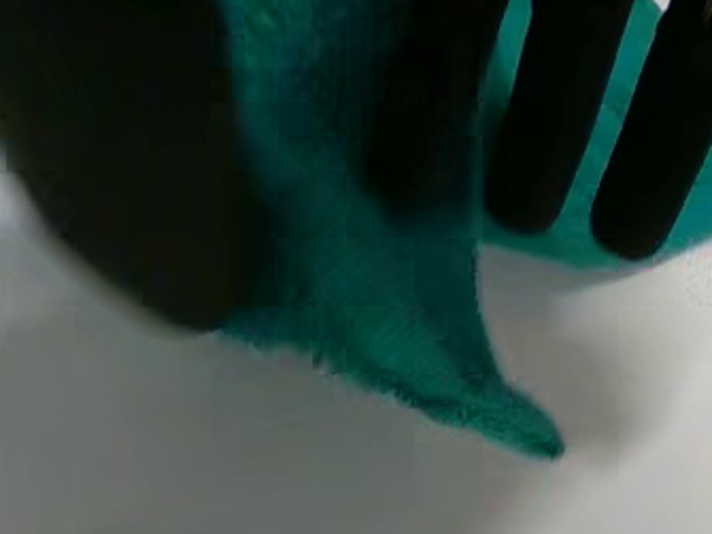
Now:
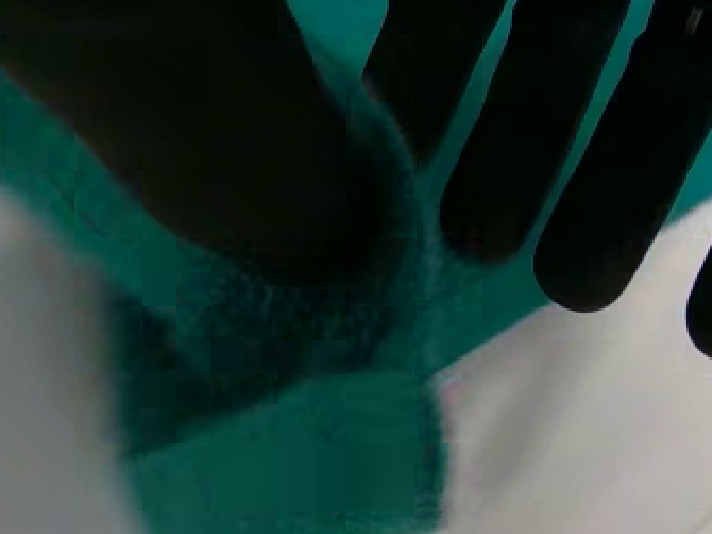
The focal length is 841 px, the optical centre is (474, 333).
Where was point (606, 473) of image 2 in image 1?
out of view
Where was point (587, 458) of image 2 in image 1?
out of view
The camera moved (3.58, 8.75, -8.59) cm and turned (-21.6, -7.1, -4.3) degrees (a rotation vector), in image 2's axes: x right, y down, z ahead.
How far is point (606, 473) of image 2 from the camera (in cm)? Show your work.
Match in image 1: out of view, so can't triangulate
Depth ~ 23.0 cm
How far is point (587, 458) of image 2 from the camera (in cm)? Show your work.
Match in image 1: out of view, so can't triangulate
Depth ~ 22.8 cm
